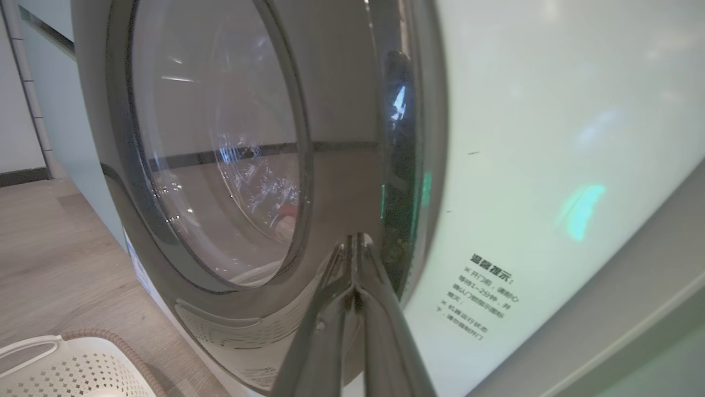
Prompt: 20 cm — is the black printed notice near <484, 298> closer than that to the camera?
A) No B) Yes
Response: B

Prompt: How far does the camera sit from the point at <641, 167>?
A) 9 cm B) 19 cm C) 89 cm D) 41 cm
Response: A

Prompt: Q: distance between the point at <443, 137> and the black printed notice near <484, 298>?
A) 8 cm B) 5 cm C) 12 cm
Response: A

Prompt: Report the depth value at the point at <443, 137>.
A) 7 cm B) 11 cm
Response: B

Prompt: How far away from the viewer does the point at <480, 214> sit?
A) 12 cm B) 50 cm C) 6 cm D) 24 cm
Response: A

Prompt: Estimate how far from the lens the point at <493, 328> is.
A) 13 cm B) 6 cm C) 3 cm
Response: A

